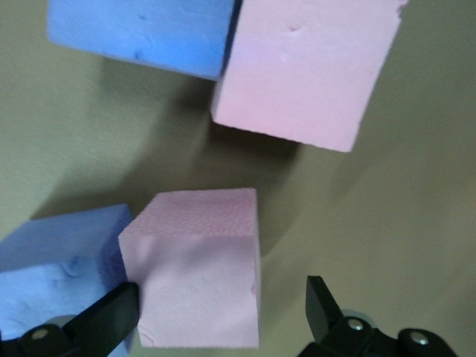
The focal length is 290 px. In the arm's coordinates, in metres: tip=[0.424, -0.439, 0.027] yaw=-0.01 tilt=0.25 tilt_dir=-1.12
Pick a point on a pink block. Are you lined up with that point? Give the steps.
Pink block: pixel (197, 271)
Going straight down, the gripper lands at: (222, 290)
Error right in the image ≈ -0.011 m
Error up in the image ≈ 0.030 m
Image right, in the arm's axes = (cos(yaw), sin(yaw)) = (cos(-0.01), sin(-0.01)) = (1.000, -0.010)
Image up, in the arm's axes = (-sin(yaw), cos(yaw)) = (0.010, 1.000)
Move = error right × image right + error up × image up = -0.011 × (1.000, -0.010) + 0.030 × (0.010, 1.000) = (-0.011, 0.030) m
Target = tip + move = (0.424, -0.439) + (-0.011, 0.030) = (0.413, -0.409) m
Distance to move = √((-0.011)² + 0.030²) = 0.032 m
Lined up (within 0.02 m)? 0.032 ≥ 0.02, so no
